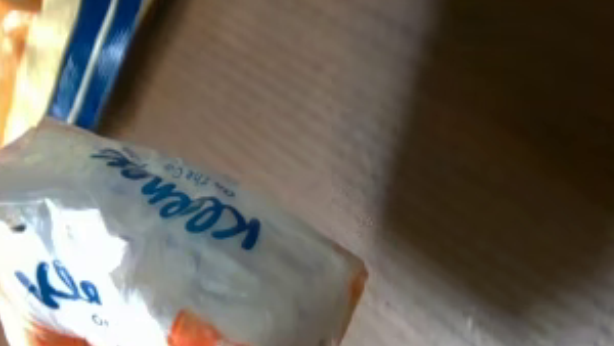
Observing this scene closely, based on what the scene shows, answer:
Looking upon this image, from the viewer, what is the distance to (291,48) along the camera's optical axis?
0.141 m

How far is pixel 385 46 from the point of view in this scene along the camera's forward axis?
0.125 metres

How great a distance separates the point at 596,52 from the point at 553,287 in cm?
3.9

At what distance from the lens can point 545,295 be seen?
11.8cm

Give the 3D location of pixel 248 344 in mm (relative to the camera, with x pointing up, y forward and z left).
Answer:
(-18, 70, 6)

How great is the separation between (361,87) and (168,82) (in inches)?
2.52

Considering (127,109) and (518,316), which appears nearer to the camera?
(518,316)

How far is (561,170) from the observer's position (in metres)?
0.110

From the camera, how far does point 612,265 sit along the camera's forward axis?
108 millimetres

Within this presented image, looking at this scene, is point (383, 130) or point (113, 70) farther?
point (113, 70)

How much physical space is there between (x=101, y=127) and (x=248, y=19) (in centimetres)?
8.3

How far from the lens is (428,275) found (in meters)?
0.134

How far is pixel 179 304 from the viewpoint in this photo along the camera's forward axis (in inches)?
2.91

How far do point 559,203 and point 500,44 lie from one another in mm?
27

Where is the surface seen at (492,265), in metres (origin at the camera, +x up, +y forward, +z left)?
(-0.016, 0.123, -0.032)

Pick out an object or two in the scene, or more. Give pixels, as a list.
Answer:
- crinkled packet (142, 308)

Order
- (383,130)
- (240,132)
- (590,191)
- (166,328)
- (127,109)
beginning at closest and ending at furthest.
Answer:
(166,328) → (590,191) → (383,130) → (240,132) → (127,109)

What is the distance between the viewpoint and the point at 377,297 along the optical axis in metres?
0.145
